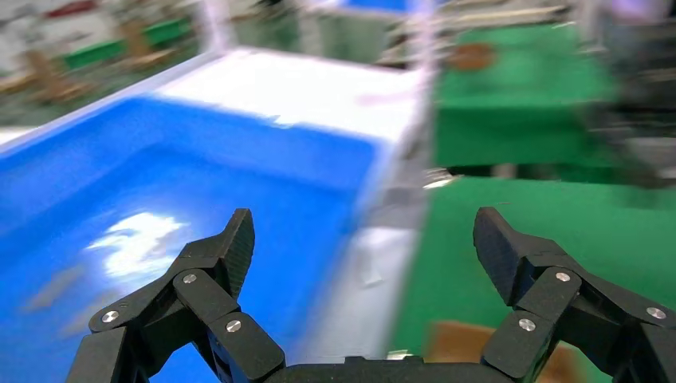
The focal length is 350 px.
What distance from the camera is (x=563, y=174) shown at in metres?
1.28

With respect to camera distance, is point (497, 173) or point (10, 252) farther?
point (497, 173)

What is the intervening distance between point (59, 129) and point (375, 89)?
493mm

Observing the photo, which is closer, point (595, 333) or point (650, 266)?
point (595, 333)

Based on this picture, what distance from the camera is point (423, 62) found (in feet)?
2.18

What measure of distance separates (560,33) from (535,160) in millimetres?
1004

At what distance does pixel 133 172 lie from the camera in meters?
0.44

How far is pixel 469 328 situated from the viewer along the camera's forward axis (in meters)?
0.49

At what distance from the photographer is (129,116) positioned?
1.526 ft

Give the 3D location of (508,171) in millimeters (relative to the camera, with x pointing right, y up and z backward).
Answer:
(660, 96, -1340)

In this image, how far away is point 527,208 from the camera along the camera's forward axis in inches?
29.23

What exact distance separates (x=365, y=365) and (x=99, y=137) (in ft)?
1.60

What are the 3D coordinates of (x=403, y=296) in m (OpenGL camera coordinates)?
(0.114, -0.177, -0.610)

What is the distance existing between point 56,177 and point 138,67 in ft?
14.64

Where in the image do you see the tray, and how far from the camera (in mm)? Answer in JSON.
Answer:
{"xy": [119, 183], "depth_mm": 424}

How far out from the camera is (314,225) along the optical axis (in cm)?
36.9

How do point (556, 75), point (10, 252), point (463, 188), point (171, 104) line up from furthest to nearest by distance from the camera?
point (556, 75) > point (463, 188) > point (171, 104) > point (10, 252)

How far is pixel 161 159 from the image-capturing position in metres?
0.46
